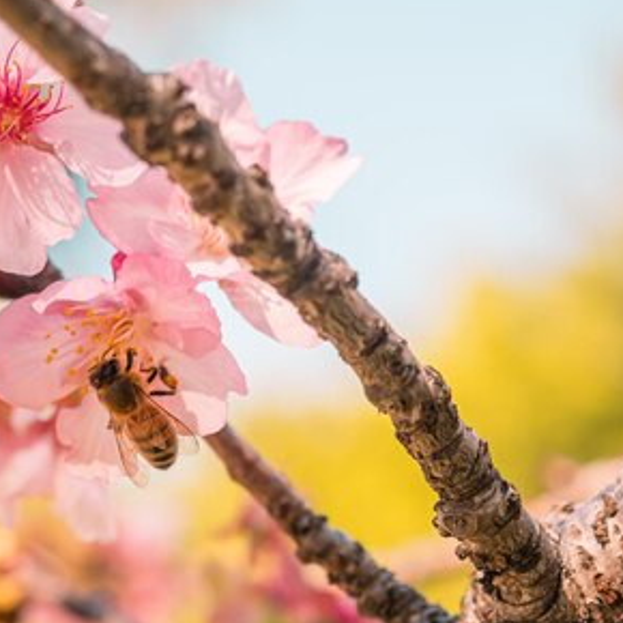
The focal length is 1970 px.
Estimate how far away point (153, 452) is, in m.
0.225
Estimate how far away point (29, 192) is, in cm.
21.6
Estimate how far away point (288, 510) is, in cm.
24.4
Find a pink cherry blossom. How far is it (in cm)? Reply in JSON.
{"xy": [13, 119], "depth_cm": 21.6}
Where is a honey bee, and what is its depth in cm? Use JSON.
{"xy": [140, 413], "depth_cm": 22.2}
